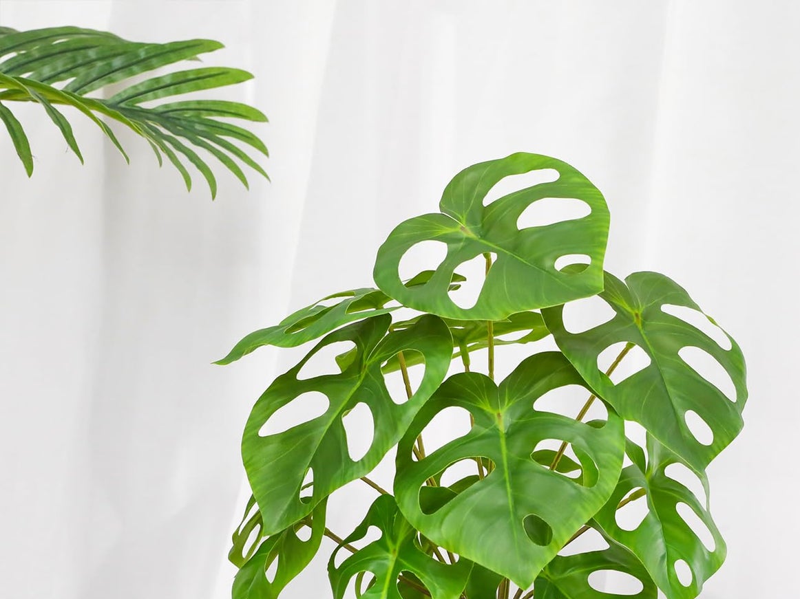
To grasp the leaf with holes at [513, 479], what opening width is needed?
roughly 10.1 cm

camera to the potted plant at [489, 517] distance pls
I'd say 84.6 cm.

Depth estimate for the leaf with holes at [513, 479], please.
Roughly 86.1 cm.

